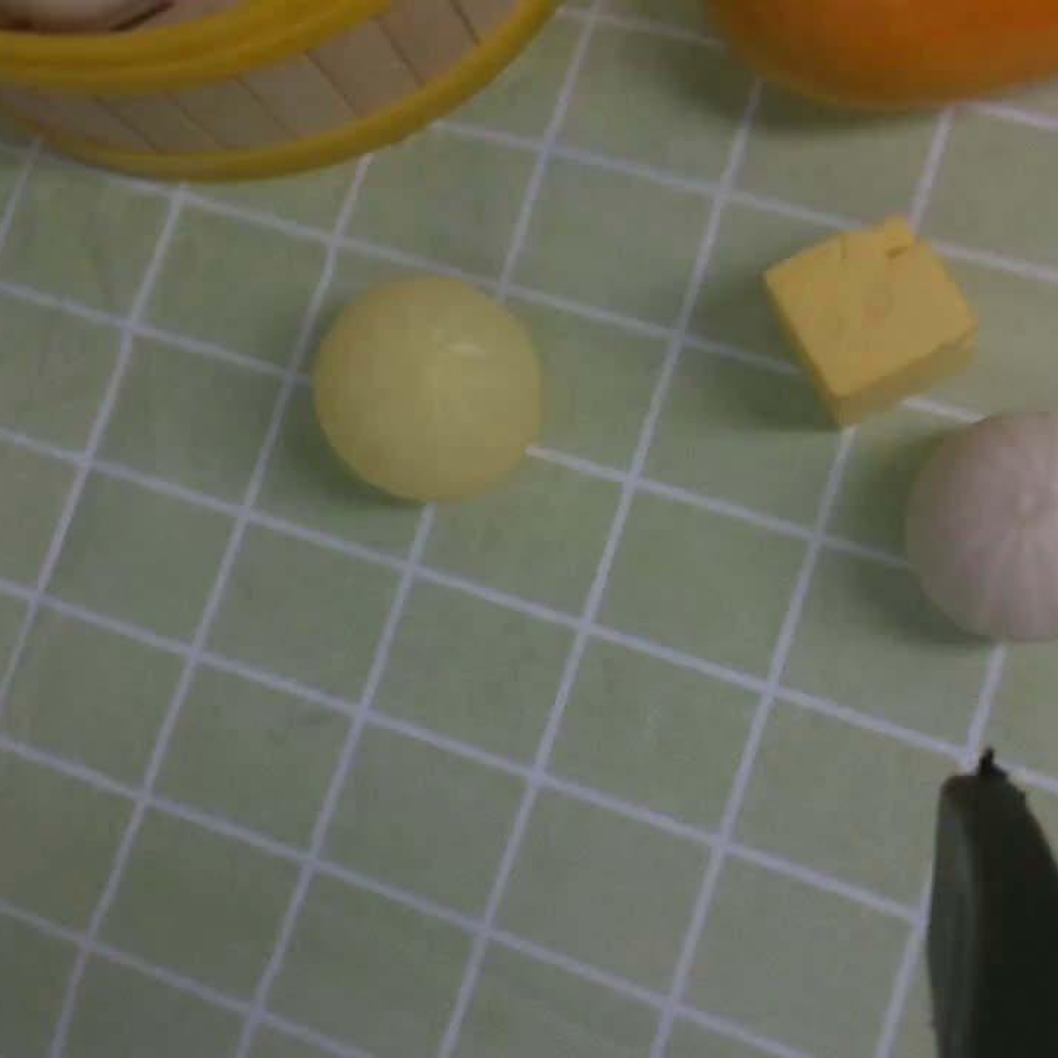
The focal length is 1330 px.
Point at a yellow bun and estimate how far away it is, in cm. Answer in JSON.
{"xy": [425, 376], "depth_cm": 31.3}
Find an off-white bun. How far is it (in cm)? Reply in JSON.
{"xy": [1032, 509], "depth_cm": 28.0}
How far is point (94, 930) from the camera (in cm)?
34.6
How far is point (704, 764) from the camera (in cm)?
32.5
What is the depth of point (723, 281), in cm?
34.5
